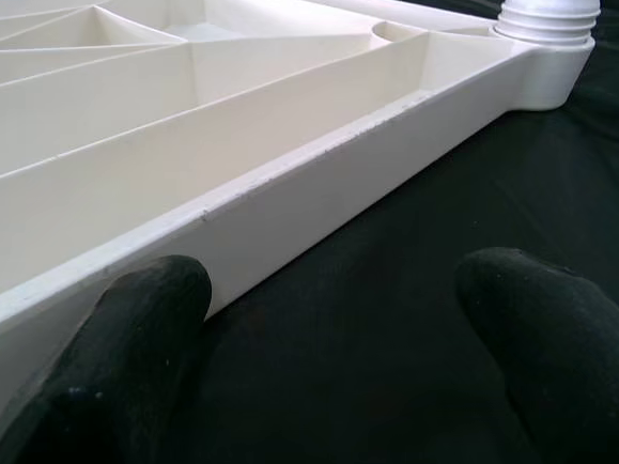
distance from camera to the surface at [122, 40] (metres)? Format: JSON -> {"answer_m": 0.227}
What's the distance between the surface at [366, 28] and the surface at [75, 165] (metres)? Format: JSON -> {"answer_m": 0.189}
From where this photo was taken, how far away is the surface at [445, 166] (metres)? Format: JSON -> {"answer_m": 0.209}
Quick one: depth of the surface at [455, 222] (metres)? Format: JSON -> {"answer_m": 0.171}
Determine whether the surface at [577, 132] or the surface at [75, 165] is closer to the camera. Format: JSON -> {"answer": "surface at [75, 165]"}
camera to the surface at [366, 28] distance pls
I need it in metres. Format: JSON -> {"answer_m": 0.245}
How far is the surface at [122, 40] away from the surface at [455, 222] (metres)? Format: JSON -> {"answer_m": 0.195}
